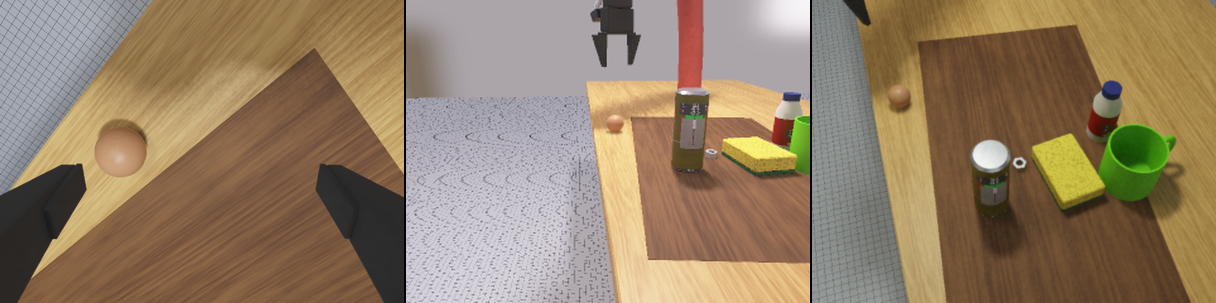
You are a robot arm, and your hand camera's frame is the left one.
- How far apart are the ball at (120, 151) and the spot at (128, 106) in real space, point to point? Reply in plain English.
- I get 4.3 centimeters.
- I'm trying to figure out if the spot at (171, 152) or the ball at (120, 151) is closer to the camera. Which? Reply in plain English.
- Looks like the ball at (120, 151).
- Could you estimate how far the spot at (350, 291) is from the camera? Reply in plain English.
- It's 35.0 centimeters away.
